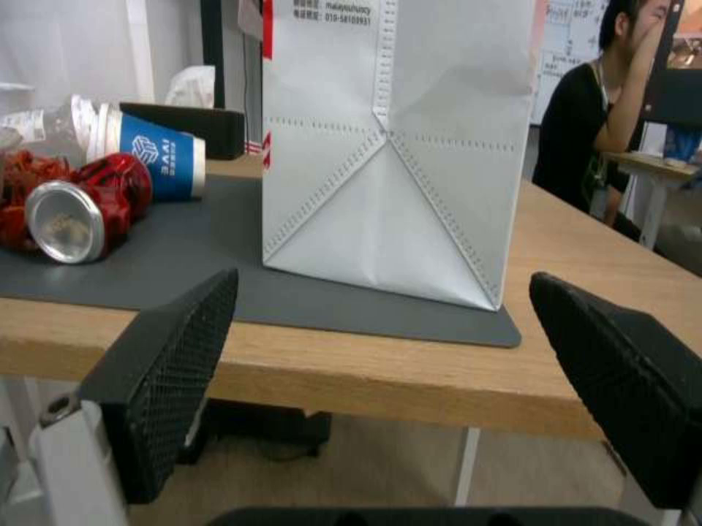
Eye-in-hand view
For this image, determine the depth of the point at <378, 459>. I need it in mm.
The camera is 1150mm from the point at <378, 459>.
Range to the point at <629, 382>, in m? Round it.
It's about 0.08m away.
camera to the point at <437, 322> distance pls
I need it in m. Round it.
It's 0.24m away.
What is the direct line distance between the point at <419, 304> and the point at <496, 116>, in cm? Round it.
It's about 11cm.
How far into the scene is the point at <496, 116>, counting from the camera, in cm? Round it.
About 23cm from the camera.
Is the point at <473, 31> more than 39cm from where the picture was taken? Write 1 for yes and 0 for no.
0
